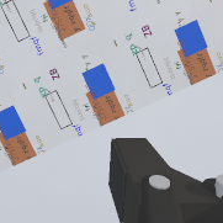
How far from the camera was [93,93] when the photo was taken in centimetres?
21.8

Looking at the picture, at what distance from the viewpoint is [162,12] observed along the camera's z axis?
0.699 feet

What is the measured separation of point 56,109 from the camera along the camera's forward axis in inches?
8.54

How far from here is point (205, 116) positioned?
0.774 ft

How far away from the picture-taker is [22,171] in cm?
22.4
